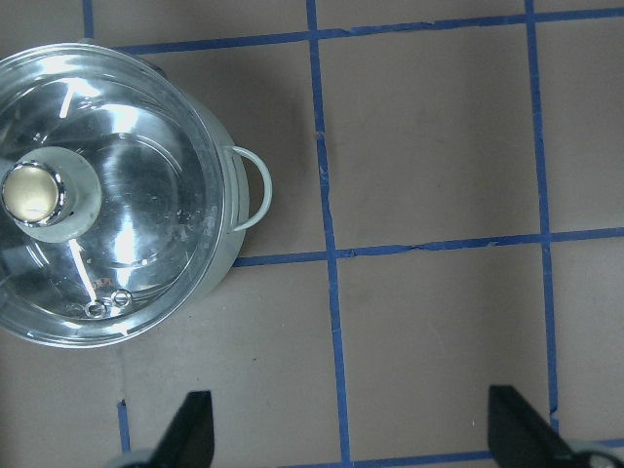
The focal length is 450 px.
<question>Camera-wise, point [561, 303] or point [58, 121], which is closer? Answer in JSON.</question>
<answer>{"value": "point [58, 121]"}</answer>
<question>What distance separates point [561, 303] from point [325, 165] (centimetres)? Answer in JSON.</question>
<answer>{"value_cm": 30}</answer>
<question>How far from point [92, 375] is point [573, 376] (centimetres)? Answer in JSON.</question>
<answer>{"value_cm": 54}</answer>
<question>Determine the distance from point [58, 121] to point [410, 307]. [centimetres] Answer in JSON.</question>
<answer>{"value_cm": 40}</answer>
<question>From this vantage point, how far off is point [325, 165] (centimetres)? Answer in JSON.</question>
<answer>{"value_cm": 49}</answer>
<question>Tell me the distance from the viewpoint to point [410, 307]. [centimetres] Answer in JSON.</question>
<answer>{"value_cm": 50}</answer>
